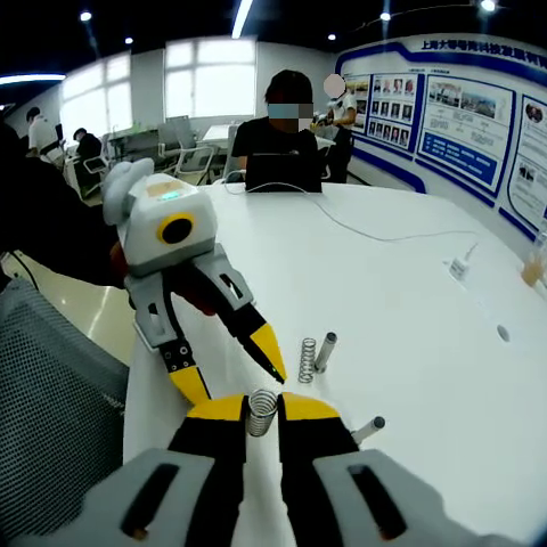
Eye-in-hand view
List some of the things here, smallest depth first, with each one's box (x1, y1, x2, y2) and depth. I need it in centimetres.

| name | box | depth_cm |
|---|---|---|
| metal pin | [351, 416, 385, 446] | 14.6 |
| metal pin | [315, 332, 337, 374] | 23.6 |
| white power adapter | [449, 242, 477, 283] | 37.1 |
| black laptop | [245, 153, 321, 193] | 60.7 |
| gray mesh chair | [166, 116, 217, 181] | 215.3 |
| wall poster | [367, 73, 418, 150] | 218.7 |
| gray mesh chair | [156, 123, 181, 174] | 319.0 |

